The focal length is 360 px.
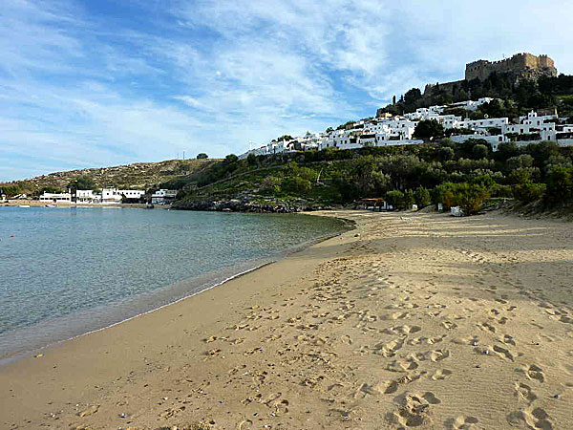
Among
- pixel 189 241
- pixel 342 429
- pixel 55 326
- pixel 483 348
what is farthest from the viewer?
pixel 189 241

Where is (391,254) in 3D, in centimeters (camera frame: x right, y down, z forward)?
(448, 170, 1554)

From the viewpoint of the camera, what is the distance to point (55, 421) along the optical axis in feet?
15.7

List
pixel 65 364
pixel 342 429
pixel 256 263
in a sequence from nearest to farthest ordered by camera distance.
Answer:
pixel 342 429 → pixel 65 364 → pixel 256 263

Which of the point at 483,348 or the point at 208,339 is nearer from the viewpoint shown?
the point at 483,348

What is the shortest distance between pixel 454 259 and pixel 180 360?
34.5ft

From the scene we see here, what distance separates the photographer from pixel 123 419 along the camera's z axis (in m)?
4.66

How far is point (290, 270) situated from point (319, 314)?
23.1 feet

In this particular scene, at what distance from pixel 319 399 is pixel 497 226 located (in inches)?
937

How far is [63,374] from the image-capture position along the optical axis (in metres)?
6.36

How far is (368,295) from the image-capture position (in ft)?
30.2

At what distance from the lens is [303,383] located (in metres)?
5.06

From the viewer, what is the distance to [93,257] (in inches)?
834

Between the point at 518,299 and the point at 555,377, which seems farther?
the point at 518,299

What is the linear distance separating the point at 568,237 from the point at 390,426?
57.7 ft

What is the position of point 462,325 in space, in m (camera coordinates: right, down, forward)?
(3.19, 2.00, 6.55)

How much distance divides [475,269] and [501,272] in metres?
0.79

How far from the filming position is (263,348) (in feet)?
22.0

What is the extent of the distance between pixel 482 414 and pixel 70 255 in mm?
23621

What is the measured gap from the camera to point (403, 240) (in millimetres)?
20031

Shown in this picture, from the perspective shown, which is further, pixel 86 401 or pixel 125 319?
pixel 125 319

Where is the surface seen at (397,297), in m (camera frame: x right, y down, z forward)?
(2.64, 1.96, 8.59)

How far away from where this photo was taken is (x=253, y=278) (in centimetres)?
1414
